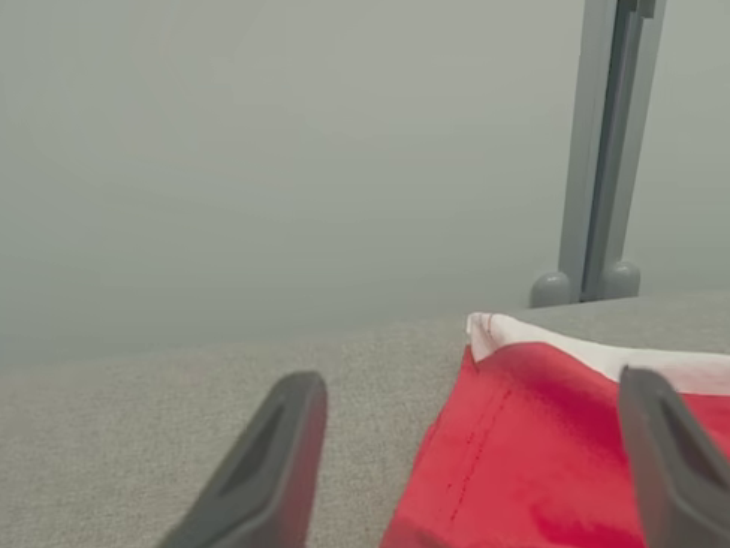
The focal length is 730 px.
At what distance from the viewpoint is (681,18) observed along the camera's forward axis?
0.619 meters

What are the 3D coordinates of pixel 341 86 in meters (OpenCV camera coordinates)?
(-0.015, -0.148, 0.603)

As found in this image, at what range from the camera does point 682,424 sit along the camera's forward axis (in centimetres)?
8.5

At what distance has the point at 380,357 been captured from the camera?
0.360m

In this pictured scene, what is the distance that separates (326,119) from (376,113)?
40 millimetres

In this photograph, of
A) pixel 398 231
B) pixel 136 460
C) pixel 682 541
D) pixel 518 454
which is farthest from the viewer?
pixel 398 231

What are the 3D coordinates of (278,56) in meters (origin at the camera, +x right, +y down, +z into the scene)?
(-0.062, -0.164, 0.587)

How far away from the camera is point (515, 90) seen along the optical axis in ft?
2.041

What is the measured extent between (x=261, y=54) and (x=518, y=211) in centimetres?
25.7

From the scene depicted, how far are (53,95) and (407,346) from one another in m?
0.359

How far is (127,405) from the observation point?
0.332m

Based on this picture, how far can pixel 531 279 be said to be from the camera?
70.4 cm

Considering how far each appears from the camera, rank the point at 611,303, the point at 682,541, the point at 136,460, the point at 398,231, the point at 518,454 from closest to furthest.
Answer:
the point at 682,541
the point at 518,454
the point at 136,460
the point at 611,303
the point at 398,231

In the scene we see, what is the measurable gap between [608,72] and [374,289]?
286 millimetres

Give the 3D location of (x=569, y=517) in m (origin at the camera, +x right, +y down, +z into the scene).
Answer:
(0.067, 0.080, 0.228)

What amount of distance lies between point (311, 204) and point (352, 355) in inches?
11.67

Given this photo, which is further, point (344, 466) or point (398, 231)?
point (398, 231)

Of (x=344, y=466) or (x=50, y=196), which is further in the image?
(x=50, y=196)

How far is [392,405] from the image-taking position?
316 millimetres

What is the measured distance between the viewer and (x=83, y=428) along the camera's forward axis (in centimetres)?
31.7

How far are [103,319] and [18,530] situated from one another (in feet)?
1.336

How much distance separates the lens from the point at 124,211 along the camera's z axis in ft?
2.034

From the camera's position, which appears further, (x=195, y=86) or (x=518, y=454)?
(x=195, y=86)
